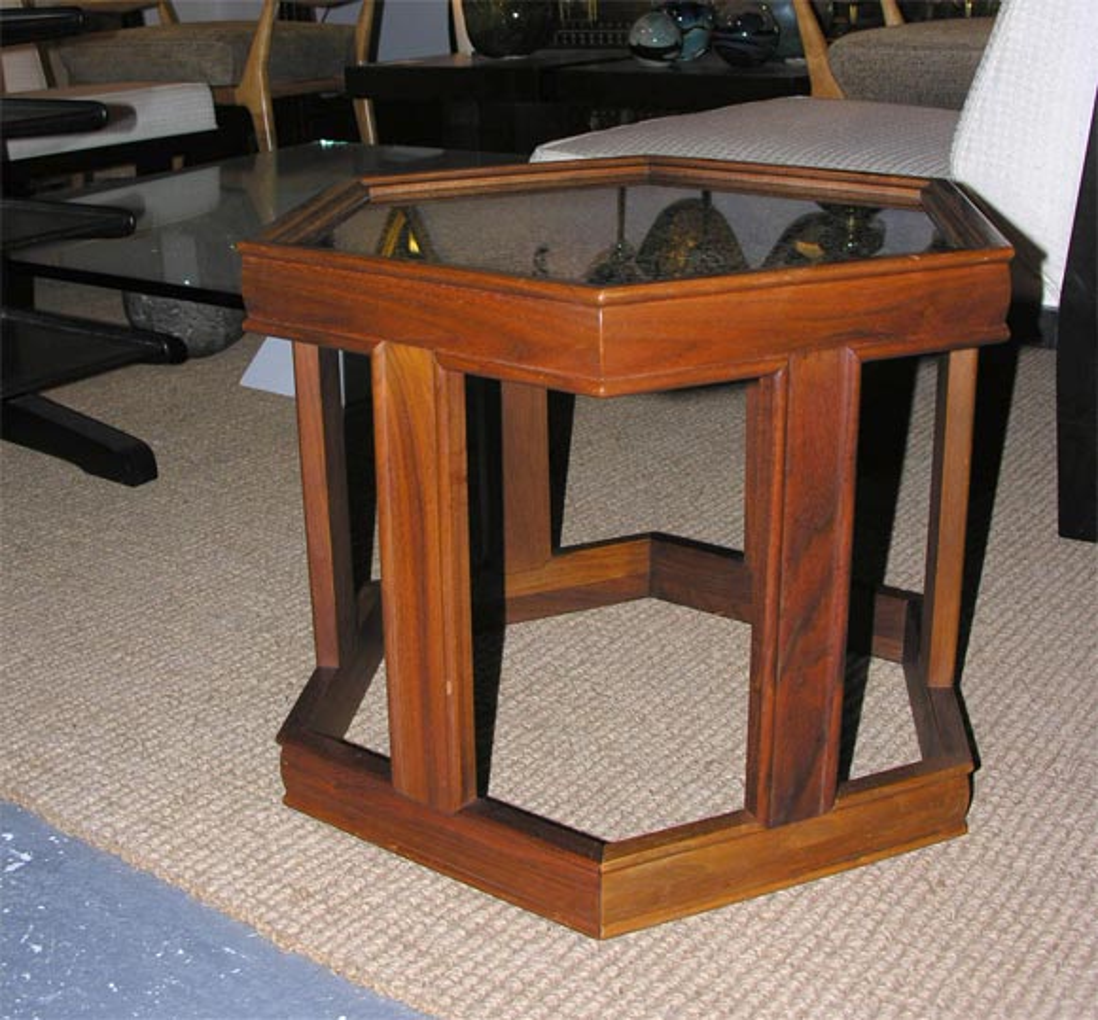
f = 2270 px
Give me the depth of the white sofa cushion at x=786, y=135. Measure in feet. about 9.0ft
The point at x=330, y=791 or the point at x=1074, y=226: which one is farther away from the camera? the point at x=1074, y=226
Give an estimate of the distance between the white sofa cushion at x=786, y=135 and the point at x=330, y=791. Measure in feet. about 3.8ft
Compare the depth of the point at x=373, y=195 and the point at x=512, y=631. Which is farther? the point at x=512, y=631
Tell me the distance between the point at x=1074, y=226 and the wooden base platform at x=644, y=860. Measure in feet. about 3.2ft
